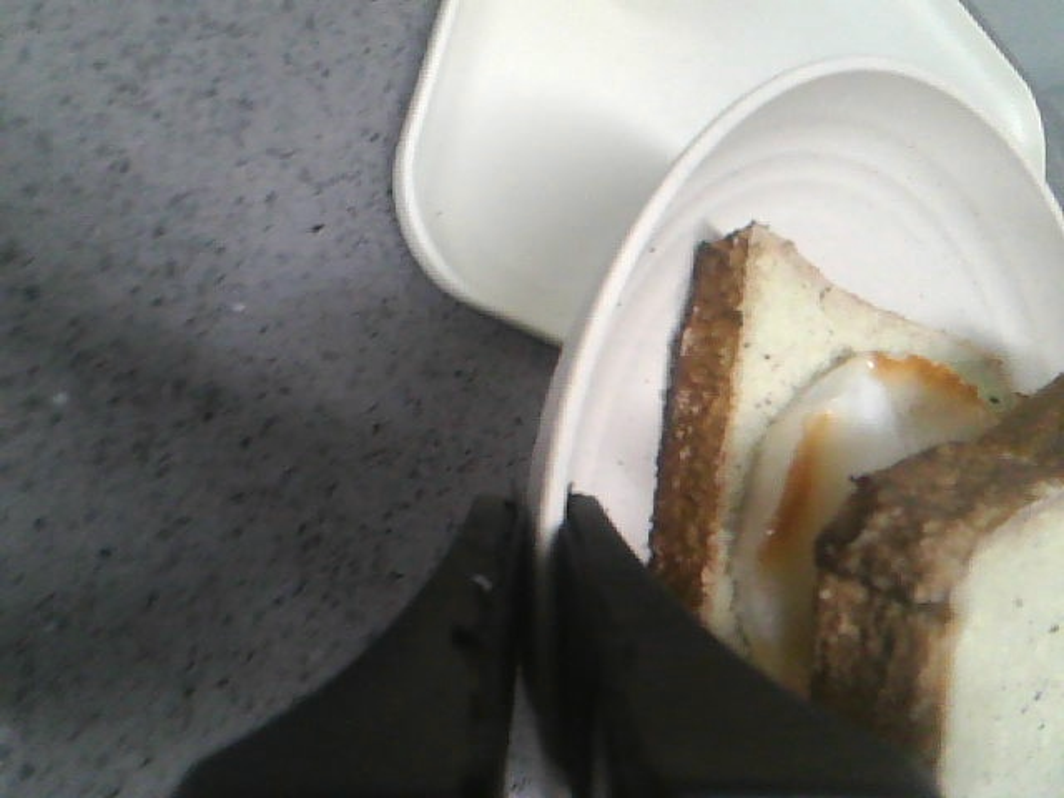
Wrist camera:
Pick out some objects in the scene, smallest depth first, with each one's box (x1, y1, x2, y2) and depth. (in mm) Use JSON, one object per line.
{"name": "bread slice", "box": [811, 377, 1064, 798], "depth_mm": 132}
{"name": "bread slice", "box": [650, 224, 1007, 652], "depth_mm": 159}

